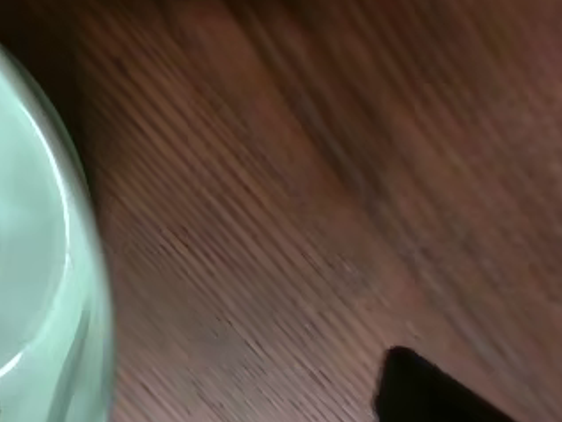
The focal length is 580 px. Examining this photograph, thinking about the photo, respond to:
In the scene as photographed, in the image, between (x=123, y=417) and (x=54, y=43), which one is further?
(x=123, y=417)

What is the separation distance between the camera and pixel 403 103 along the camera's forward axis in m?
0.120

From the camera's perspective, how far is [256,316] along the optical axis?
129mm

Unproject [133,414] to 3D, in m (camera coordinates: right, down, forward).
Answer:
(-0.035, 0.047, 0.133)

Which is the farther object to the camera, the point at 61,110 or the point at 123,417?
the point at 123,417

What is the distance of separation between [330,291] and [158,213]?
0.135 feet

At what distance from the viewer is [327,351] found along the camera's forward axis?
0.438 feet

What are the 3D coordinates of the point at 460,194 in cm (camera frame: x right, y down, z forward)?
(3.6, -0.4, 12.6)

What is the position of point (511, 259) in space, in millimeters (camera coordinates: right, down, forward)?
(48, 10, 132)

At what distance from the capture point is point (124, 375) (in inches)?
5.13

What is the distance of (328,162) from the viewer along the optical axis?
12.2 centimetres

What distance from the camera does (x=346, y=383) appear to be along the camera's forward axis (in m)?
0.136

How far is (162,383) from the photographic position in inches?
5.19

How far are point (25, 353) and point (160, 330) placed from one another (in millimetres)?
30

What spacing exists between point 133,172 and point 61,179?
0.016m

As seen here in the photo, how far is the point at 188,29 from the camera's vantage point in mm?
111

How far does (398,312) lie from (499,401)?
0.032 meters

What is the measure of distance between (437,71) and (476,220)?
0.033m

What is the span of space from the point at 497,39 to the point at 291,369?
81 millimetres

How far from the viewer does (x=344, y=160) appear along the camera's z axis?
12.2cm
